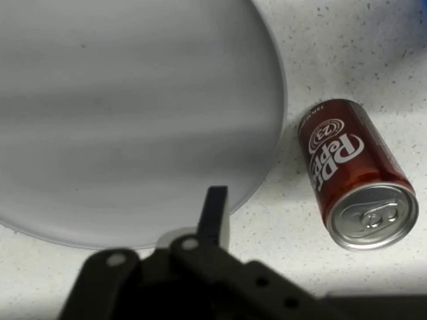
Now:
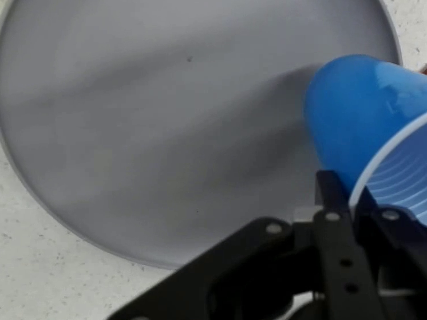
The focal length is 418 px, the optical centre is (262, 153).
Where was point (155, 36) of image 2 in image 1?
[51, 16]
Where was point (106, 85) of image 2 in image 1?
out of view
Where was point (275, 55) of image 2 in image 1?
[170, 61]
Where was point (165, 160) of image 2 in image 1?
[49, 135]
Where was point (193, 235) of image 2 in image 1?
[70, 211]
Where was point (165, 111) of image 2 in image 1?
[54, 89]
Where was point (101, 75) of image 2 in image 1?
out of view
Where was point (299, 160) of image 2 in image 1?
[183, 163]
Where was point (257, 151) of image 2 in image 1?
[143, 146]
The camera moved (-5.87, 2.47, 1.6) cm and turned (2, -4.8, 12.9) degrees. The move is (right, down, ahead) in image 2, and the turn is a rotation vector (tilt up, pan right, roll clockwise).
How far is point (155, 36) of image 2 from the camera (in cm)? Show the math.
Match in image 1: (51, 16)
Lens distortion: small
Corrected for the turn = (51, 16) rotated by (-2, 4.8, -12.9) degrees = (73, 81)
Shift in x = 73 - 155 = -82 px
Pixels from centre = 73 - 262 = -189 px
Depth = (focal length · move right - pixels from centre · move ahead) / shift = (418 · (-5.87) - (-189) · 1.6) / (-82) = (-2453.66 - (-302.4)) / (-82) = -2151.26 / (-82) = 26.2 cm
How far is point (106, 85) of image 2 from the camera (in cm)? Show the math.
Match in image 1: out of view, so can't triangulate
Depth by eye ≈ 26.9 cm
